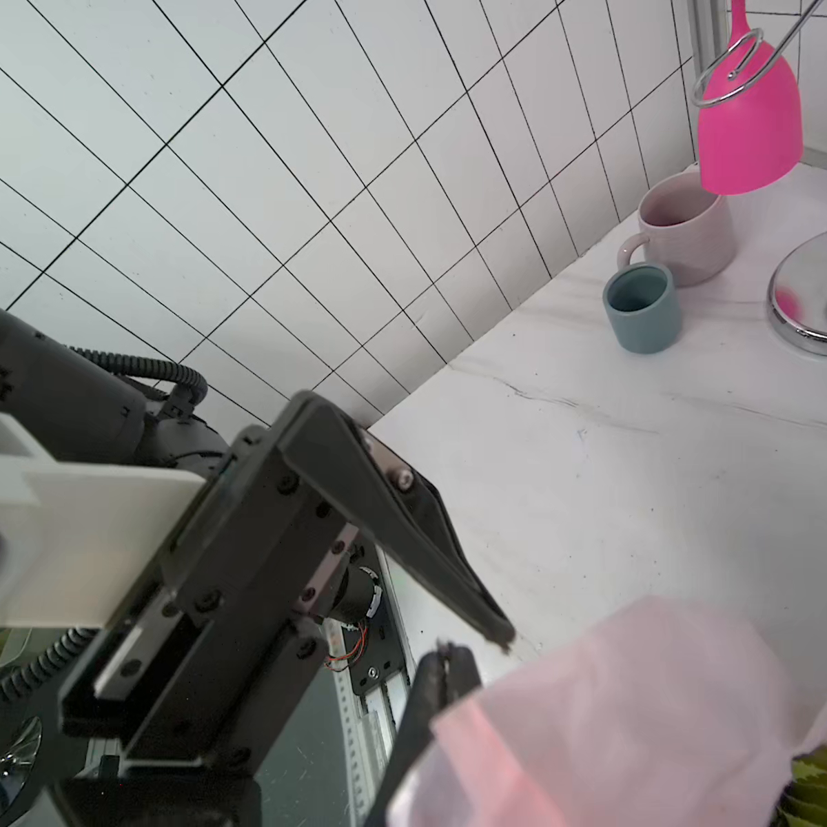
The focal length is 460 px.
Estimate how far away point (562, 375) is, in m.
0.608
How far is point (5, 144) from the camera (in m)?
0.432
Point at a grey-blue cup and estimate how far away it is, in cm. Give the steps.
Position in the image: (634, 314)
Edge pixels: (631, 265), (654, 351)
Apparent span = sqrt((654 - 631)**2 + (351 - 265)**2) = 89 px
True span ~ 9.8 cm
Distance = focal length * true span / apparent span = 460 * 9.8 / 89 = 50.7 cm
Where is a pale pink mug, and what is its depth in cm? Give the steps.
Position in the image: (684, 216)
Edge pixels: (639, 210), (735, 253)
Apparent span = sqrt((735 - 639)**2 + (253 - 210)**2) = 105 px
True span ~ 12.1 cm
Distance = focal length * true span / apparent span = 460 * 12.1 / 105 = 53.0 cm
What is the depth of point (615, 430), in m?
0.528
